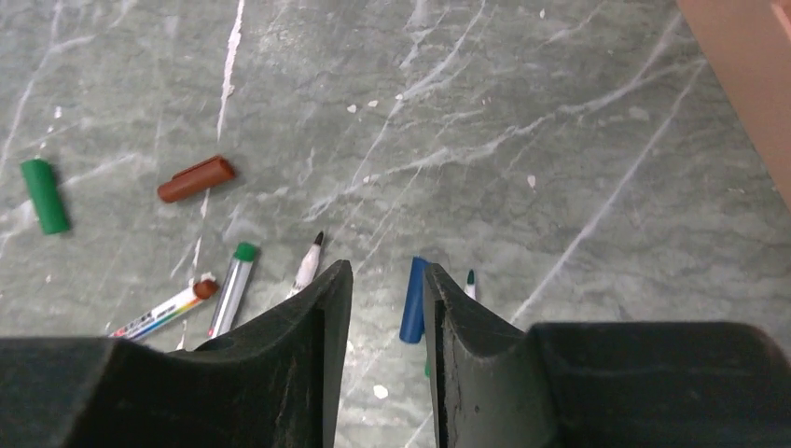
Prompt: In the left-right direction, how far is the blue cap at (413,299) from the fingers (cm)? Roughly is fine.
Response: 1 centimetre to the right, roughly.

Prompt: Fingertip proximity: the green cap at (45,196) or the brown cap at (195,179)?
Response: The brown cap is the closer one.

